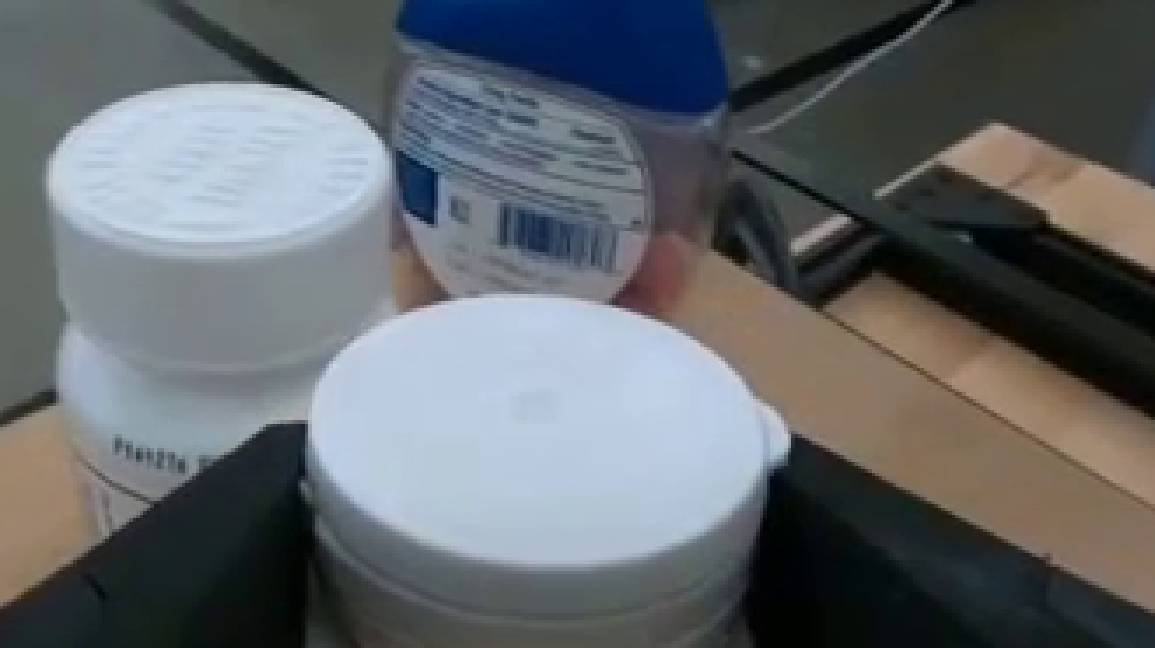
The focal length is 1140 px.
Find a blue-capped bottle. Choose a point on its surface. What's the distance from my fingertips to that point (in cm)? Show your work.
Where the fingertips would meet: at (536, 489), depth ≈ 11.0 cm
Blue-capped bottle: at (558, 85), depth ≈ 22.1 cm
Ahead = object depth − fingertip depth = 22.1 − 11.0 = 11.1 cm
Right of the fingertips ≈ 1.5 cm
Down from the fingertips ≈ -5.9 cm
Total distance = √(ahead² + right² + down²) = √(11.1² + 1.5² + (-5.9)²) = 12.7 cm
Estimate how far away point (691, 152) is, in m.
0.24
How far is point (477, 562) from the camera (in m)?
0.08
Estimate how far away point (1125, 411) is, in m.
0.43
